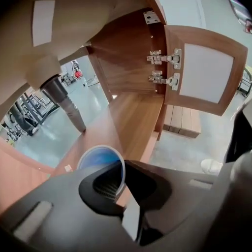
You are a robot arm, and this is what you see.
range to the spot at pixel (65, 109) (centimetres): 14.9
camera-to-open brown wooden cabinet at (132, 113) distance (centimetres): 25.5
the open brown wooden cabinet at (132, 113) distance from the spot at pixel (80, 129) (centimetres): 19.2
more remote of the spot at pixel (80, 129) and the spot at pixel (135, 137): spot at pixel (80, 129)
